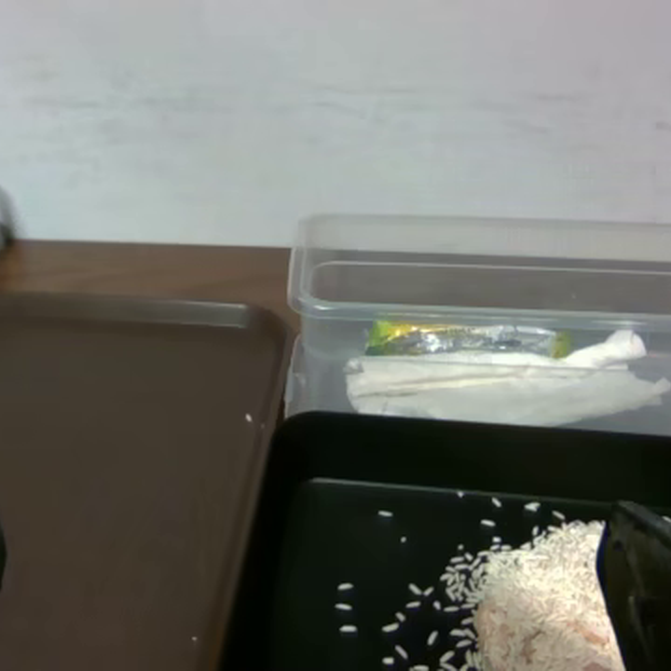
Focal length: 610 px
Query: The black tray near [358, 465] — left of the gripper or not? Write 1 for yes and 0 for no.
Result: 0
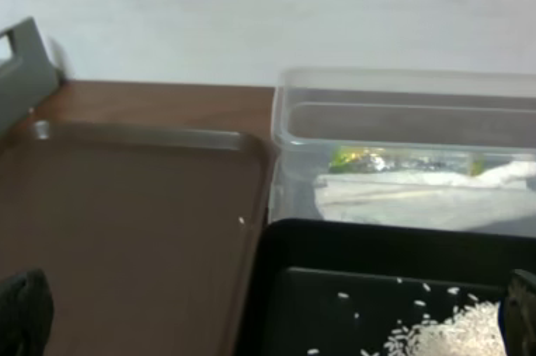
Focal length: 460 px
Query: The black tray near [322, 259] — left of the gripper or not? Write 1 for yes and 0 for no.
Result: 0
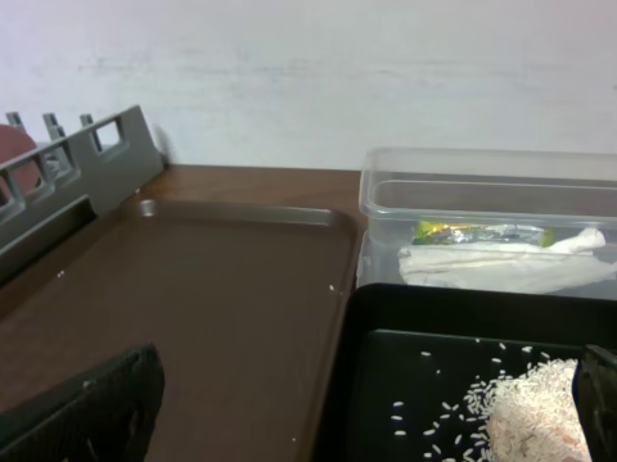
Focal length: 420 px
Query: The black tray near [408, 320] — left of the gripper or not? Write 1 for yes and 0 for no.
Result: 0
